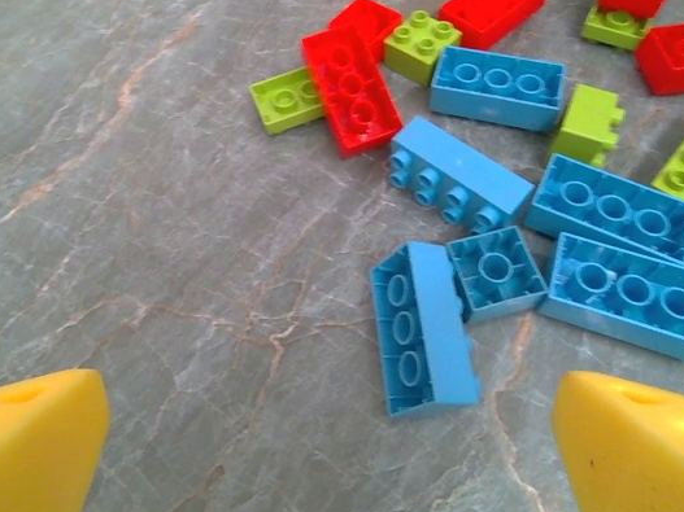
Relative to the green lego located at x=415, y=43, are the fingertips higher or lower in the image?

The fingertips are lower in the image.

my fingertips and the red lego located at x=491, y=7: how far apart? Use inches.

Distance is 10.6 in.

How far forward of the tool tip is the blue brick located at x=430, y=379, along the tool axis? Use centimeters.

Approximately 7.3 cm.

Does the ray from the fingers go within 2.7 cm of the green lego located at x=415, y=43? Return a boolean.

false

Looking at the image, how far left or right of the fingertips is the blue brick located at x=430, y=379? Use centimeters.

3.8 cm to the right.

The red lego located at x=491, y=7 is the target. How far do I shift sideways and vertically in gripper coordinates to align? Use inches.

Aligning the claw with the red lego located at x=491, y=7 in the gripper's own frame takes 3.7 in to the right and 1.9 in up.

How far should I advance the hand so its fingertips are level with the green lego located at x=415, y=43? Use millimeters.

Roughly 230 mm.

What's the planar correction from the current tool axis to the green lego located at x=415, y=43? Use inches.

Shift 1.9 in to the right and 1.2 in up.

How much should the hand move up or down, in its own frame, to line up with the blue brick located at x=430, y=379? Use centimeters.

Shift 6.8 cm down.

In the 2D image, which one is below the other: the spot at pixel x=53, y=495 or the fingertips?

The spot at pixel x=53, y=495 appears below the fingertips in the 2D image.

